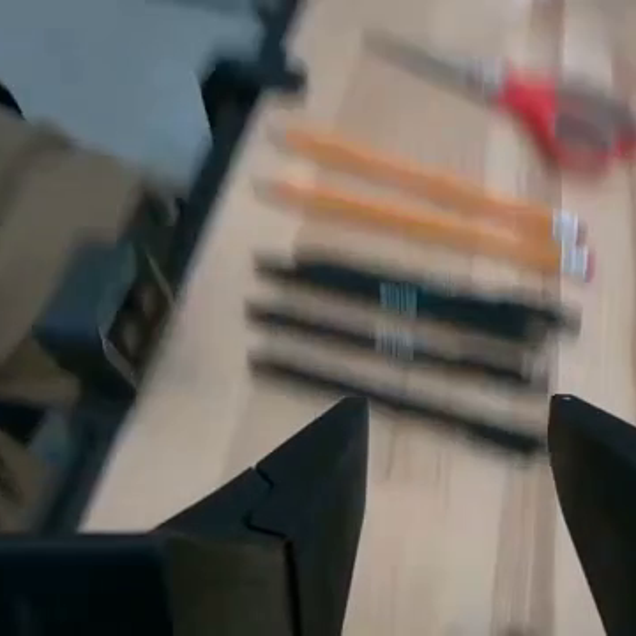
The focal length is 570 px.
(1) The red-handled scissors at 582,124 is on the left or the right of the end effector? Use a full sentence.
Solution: To bring the tool in line with the red-handled scissors at 582,124, nudge it right.
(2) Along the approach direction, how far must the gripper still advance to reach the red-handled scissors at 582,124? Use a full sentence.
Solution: Projected onto the approach axis, the distance from the fingertips to the red-handled scissors at 582,124 comes to 273 millimetres.
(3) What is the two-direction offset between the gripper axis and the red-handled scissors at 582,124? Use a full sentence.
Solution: To center the red-handled scissors at 582,124 on the tool axis, the gripper moves 99 millimetres to the right and 45 millimetres up.
